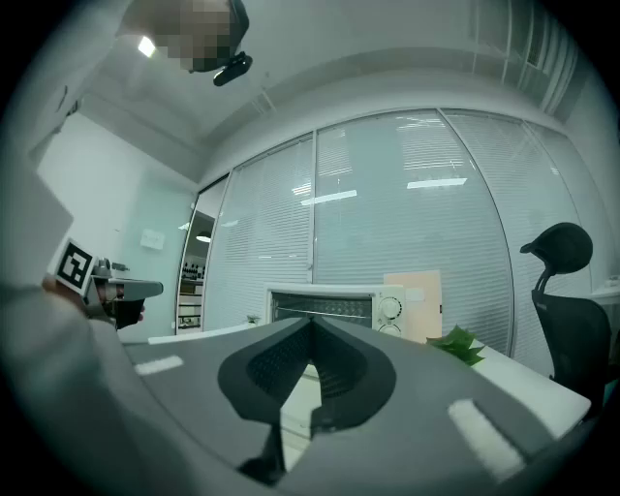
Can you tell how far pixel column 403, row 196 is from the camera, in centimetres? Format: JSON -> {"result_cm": 66.7}
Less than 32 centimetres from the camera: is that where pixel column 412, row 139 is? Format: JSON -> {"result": false}
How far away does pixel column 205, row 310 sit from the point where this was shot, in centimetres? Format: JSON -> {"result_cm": 108.2}
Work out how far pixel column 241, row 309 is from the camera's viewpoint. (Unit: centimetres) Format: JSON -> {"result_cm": 92.5}
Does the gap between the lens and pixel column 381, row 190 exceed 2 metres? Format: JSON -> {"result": false}
